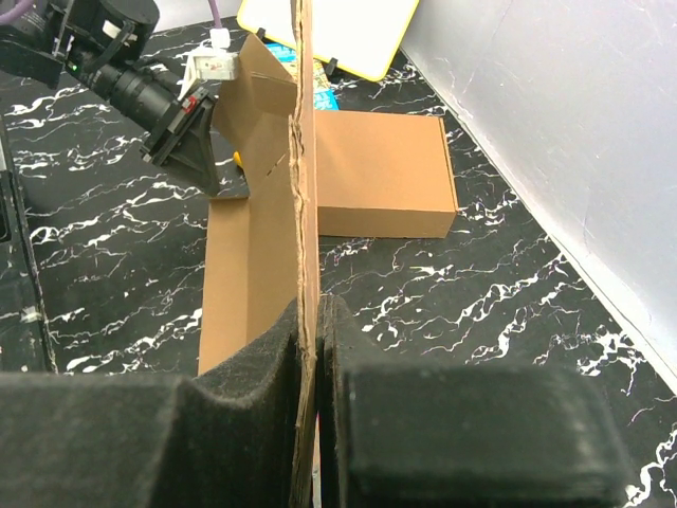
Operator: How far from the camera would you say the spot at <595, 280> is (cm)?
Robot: 62.0 centimetres
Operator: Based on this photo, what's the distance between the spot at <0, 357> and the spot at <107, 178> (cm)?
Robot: 27.8 centimetres
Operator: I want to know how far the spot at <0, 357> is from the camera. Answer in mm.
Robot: 496 millimetres
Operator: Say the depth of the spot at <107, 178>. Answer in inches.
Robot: 24.6 inches
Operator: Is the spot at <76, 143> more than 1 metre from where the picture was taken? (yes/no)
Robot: No
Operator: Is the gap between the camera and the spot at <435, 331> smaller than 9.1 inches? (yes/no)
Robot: No
